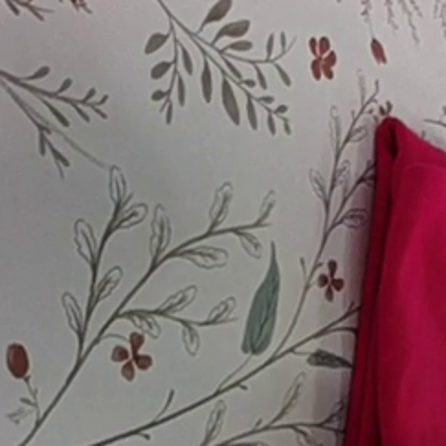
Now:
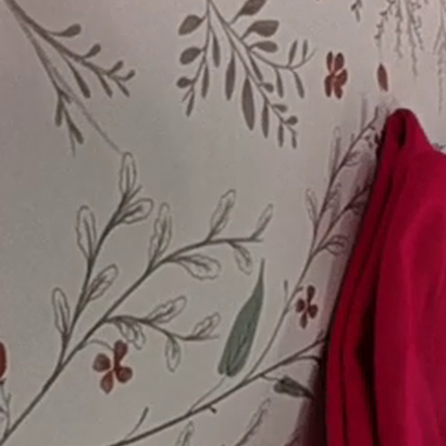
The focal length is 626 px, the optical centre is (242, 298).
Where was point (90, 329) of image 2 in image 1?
[104, 325]
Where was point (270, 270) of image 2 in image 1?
[283, 251]
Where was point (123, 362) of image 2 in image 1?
[141, 351]
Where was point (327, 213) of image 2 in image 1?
[337, 190]
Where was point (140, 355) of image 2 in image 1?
[157, 343]
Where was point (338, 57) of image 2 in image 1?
[322, 41]
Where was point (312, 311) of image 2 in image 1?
[338, 284]
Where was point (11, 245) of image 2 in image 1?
[18, 261]
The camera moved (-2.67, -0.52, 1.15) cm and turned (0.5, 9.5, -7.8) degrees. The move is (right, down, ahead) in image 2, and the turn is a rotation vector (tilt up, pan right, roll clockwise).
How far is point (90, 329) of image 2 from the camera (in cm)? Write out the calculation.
In image 1: (104, 325)
Lens distortion: small
With the camera's turn undone = (104, 325) rotated by (-0.5, -9.5, 7.8) degrees = (-13, 305)
Parallax in x = -13 - 90 = -103 px
Pixels from centre = -13 - 242 = -255 px
Depth = (focal length × move right - pixels from centre × move ahead) / parallax = (626 × (-2.67) - (-255) × 1.15) / (-103) = (-1671.42 - (-293.25)) / (-103) = -1378.17 / (-103) = 13.4 cm
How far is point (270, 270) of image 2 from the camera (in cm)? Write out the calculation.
In image 1: (283, 251)
Lens distortion: small
With the camera's turn undone = (283, 251) rotated by (-0.5, -9.5, 7.8) degrees = (185, 255)
Parallax in x = 185 - 270 = -85 px
Pixels from centre = 185 - 242 = -57 px
Depth = (focal length × move right - pixels from centre × move ahead) / parallax = (626 × (-2.67) - (-57) × 1.15) / (-85) = (-1671.42 - (-65.55)) / (-85) = -1605.87 / (-85) = 18.9 cm
